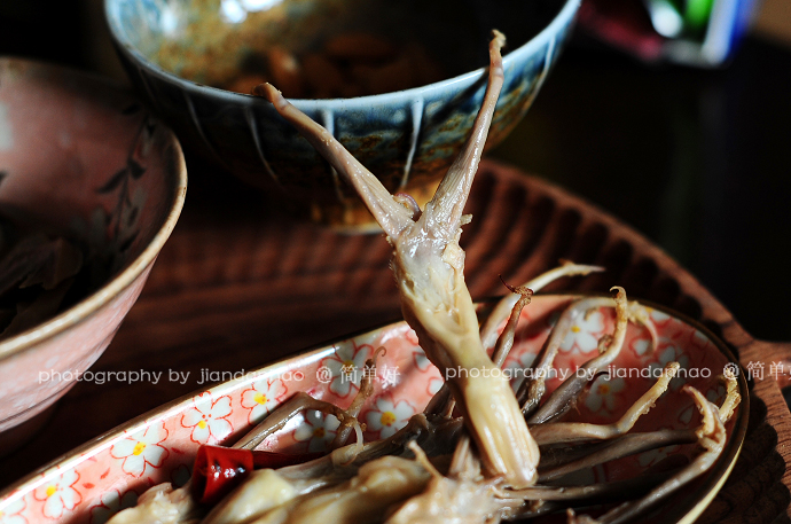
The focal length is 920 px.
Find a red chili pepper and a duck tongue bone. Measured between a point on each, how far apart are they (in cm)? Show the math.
Red chili pepper: at (234, 469), depth: about 17.2 cm
Duck tongue bone: at (443, 282), depth: about 17.7 cm
Gap in the image plane: about 5.2 cm
Depth gap = 17.7 - 17.2 = 0.5 cm
Straight-line distance = sqrt(gap in the image plane^2 + depth gap^2) = sqrt(5.2^2 + 0.5^2) = 5.2 cm
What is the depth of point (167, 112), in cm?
21.5
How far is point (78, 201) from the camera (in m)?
0.23
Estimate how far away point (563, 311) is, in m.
0.20
